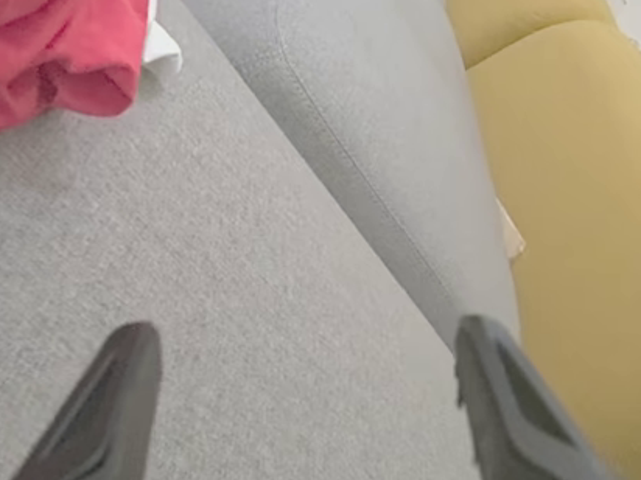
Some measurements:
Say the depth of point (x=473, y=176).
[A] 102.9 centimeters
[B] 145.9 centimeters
A
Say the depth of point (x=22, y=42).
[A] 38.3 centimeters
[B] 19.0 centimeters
B
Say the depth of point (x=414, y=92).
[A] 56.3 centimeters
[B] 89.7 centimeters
B
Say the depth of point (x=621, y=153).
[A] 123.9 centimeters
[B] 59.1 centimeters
A
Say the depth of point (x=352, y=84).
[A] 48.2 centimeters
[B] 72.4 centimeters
B
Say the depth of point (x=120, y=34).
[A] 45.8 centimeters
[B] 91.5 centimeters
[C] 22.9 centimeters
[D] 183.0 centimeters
C
